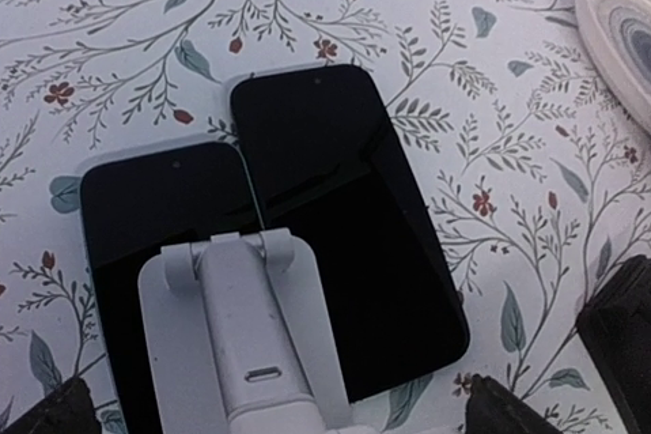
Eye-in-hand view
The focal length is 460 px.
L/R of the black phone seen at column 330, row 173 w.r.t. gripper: right
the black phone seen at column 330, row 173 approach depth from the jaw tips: 11.6 cm
